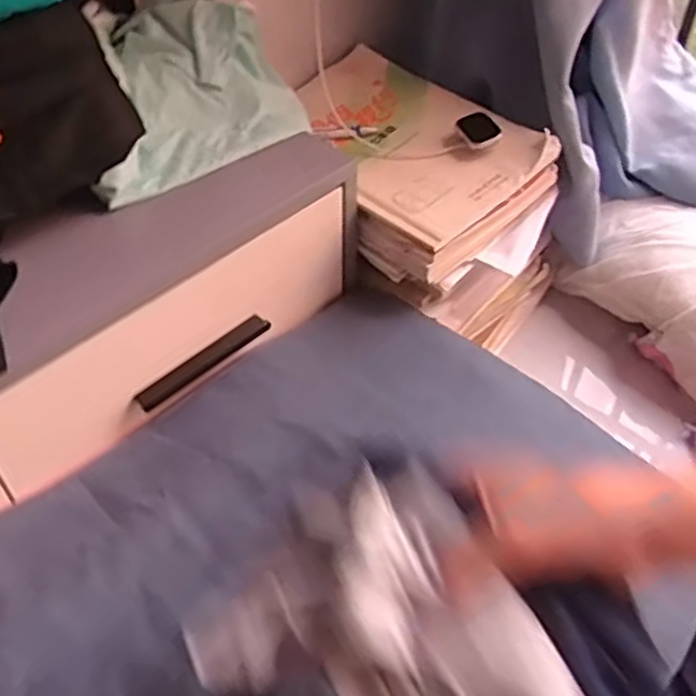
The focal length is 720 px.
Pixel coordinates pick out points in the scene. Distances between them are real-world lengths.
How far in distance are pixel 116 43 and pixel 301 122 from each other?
8.14 inches

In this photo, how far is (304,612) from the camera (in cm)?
33.3

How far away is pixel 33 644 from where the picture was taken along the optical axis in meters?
0.48

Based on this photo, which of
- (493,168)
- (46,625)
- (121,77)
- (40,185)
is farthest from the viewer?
(493,168)

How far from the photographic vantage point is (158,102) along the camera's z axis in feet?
2.22

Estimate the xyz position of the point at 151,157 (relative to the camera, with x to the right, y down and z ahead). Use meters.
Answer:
(-0.181, -0.176, 0.657)

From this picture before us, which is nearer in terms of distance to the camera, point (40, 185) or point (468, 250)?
point (40, 185)

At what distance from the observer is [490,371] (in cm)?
68.1

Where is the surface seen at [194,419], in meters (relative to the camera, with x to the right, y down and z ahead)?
(-0.130, 0.060, 0.616)

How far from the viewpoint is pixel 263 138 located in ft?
2.23

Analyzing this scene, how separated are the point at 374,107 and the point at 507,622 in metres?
0.64

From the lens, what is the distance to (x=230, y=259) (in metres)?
0.70

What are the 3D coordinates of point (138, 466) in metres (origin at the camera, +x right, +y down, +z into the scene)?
(-0.170, 0.096, 0.589)

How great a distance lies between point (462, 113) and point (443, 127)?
0.03 meters

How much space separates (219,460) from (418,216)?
0.30m

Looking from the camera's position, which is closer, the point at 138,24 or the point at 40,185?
the point at 40,185

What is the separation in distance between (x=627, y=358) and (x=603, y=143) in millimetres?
273

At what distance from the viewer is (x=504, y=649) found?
31.8 centimetres

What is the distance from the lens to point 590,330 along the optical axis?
874 millimetres

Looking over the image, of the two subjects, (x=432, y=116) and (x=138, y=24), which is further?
(x=432, y=116)

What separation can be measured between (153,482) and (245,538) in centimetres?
9.4

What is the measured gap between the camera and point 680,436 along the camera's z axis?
77.6 centimetres

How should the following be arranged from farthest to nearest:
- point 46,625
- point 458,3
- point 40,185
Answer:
point 458,3, point 40,185, point 46,625
